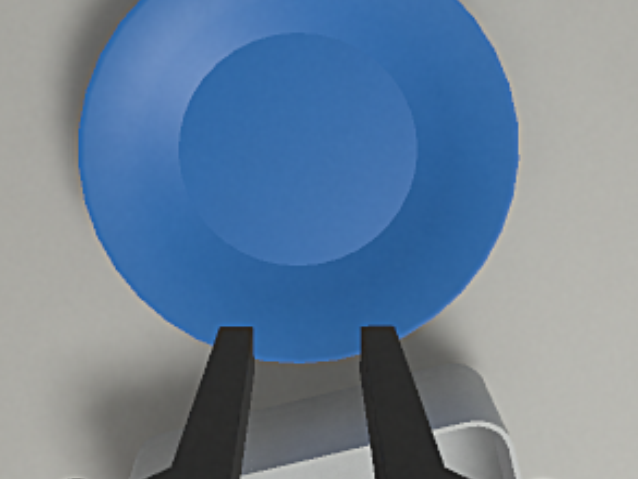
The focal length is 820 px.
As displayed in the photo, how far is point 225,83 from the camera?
0.370 meters

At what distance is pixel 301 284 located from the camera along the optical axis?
15.73 inches

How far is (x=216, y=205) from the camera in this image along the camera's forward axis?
38.9 centimetres

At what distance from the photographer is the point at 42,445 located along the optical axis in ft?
1.417

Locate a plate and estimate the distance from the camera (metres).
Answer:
[299, 146], 0.381 metres

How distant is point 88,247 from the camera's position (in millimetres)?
397

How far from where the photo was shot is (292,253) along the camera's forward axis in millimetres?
398

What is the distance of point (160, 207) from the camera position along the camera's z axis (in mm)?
382

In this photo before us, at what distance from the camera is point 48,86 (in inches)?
14.62
